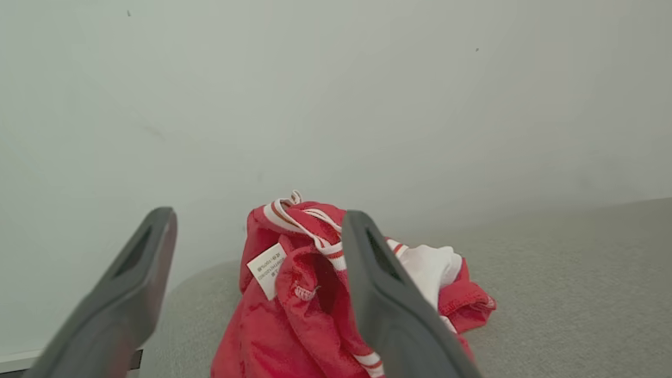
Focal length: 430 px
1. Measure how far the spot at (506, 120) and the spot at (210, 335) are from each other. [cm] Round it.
68
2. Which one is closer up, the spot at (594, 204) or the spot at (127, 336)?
spot at (127, 336)
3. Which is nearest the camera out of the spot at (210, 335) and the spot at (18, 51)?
spot at (210, 335)
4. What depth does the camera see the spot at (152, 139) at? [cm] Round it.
58
